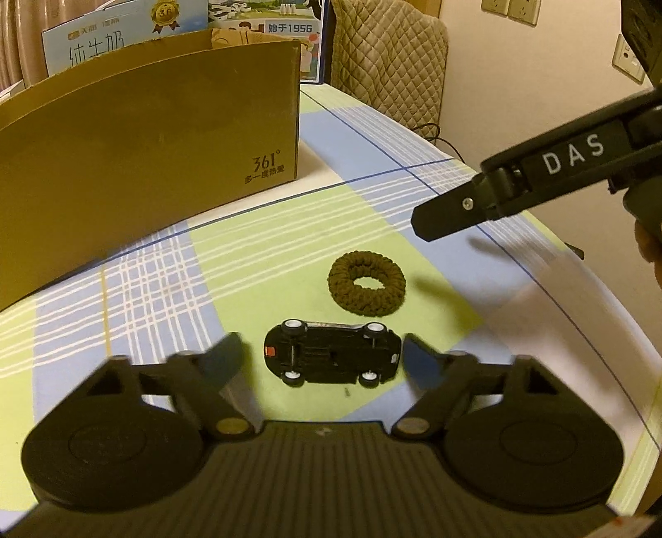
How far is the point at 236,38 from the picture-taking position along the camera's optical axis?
24.3cm

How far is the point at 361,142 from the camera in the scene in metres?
0.342

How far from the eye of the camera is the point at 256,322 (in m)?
0.175

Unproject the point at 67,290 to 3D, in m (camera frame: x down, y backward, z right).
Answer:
(0.021, -0.173, -0.193)

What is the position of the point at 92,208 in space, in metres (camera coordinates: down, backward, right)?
(-0.037, -0.167, -0.159)

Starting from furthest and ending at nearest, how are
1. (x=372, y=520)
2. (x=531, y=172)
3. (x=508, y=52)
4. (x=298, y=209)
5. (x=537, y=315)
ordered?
(x=508, y=52) > (x=298, y=209) > (x=537, y=315) > (x=531, y=172) > (x=372, y=520)

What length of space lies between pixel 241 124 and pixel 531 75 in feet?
2.421

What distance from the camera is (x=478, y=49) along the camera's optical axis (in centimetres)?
60.7

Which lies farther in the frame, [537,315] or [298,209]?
[298,209]

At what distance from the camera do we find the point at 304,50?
44.8 centimetres

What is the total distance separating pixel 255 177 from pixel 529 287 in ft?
0.790

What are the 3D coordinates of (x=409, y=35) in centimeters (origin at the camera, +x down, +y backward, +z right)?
(-57.0, -60.3, 21.6)

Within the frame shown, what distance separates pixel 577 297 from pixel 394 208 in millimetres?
186

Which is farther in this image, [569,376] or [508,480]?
[569,376]

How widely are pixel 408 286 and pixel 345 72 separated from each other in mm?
584

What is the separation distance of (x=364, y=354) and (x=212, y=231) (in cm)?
14.8

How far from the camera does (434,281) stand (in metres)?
0.205

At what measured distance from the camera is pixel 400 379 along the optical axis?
0.155 m

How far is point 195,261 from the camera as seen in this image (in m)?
0.203

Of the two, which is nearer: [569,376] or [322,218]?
[569,376]

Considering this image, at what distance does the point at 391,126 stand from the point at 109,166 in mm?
350

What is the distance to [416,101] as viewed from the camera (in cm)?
74.4

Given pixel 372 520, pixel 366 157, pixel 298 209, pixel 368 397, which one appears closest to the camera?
pixel 372 520
